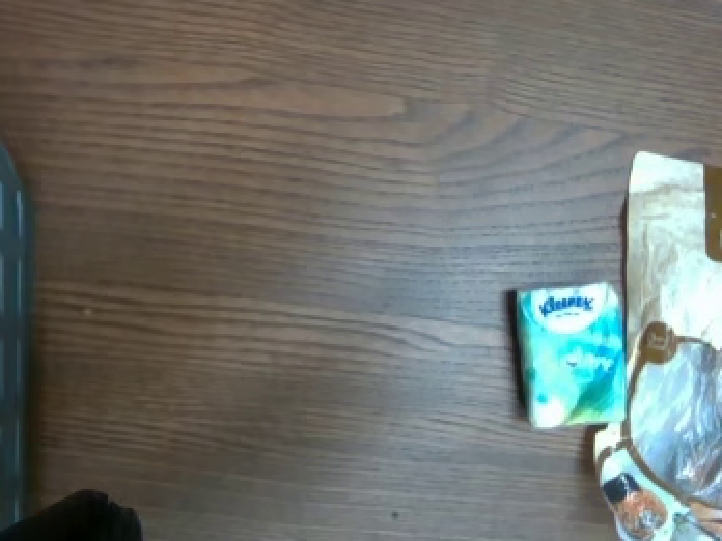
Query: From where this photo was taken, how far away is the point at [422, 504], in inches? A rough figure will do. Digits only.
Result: 15
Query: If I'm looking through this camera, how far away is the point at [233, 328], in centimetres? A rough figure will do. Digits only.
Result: 38
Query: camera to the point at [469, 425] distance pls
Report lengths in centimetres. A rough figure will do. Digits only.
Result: 38
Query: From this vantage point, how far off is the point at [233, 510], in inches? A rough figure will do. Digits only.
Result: 15
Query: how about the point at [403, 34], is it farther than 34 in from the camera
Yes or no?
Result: No
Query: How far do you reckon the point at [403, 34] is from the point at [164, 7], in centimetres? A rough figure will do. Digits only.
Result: 13
